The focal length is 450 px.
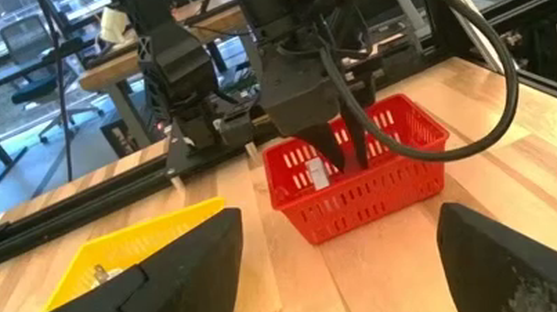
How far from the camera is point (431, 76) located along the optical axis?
0.580m

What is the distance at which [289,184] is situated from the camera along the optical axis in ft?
1.472

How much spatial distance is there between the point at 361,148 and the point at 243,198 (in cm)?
17.2

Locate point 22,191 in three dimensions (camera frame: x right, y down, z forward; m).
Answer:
(-1.902, 0.262, 3.444)

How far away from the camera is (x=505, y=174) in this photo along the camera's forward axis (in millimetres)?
367

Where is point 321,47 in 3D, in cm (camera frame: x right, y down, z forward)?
(3.1, -7.6, 31.3)

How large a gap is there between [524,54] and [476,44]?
0.137 meters

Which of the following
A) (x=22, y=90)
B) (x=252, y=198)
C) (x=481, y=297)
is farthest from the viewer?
(x=22, y=90)

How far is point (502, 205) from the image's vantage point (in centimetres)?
34.1

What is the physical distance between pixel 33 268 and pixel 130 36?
1728mm

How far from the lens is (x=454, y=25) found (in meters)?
0.576

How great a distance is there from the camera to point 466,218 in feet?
0.304

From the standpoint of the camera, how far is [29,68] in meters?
4.169

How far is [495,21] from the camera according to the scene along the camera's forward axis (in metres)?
0.600

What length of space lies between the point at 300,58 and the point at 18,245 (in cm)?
51.1

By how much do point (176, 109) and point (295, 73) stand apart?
0.949 feet

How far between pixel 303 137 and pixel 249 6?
113mm

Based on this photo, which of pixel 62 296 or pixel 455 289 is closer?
pixel 455 289

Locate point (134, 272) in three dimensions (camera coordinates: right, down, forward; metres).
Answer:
(-0.023, 0.019, 0.073)

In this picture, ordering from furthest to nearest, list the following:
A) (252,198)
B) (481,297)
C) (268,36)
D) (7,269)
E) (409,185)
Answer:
(7,269)
(252,198)
(409,185)
(268,36)
(481,297)

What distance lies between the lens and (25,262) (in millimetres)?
595

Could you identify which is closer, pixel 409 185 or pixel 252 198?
pixel 409 185

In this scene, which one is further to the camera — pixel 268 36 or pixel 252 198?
pixel 252 198
